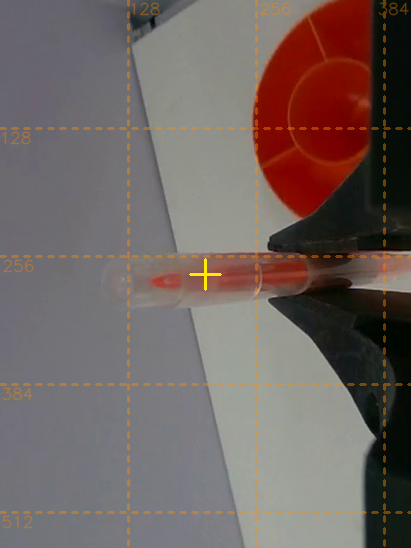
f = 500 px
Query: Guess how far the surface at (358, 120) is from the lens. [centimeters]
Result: 32.5 centimetres
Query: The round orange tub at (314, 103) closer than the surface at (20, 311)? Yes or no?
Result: Yes
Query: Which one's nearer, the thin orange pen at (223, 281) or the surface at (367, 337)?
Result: The surface at (367, 337)
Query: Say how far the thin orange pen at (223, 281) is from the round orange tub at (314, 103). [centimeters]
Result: 23.7 centimetres
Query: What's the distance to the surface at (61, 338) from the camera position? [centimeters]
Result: 42.2 centimetres
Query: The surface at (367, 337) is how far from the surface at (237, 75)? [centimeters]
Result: 43.5 centimetres
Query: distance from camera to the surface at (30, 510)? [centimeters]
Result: 38.0 centimetres
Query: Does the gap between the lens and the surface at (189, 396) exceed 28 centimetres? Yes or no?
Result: Yes
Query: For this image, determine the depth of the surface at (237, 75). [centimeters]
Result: 46.4 centimetres
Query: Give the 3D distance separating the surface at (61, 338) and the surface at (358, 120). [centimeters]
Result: 28.9 centimetres
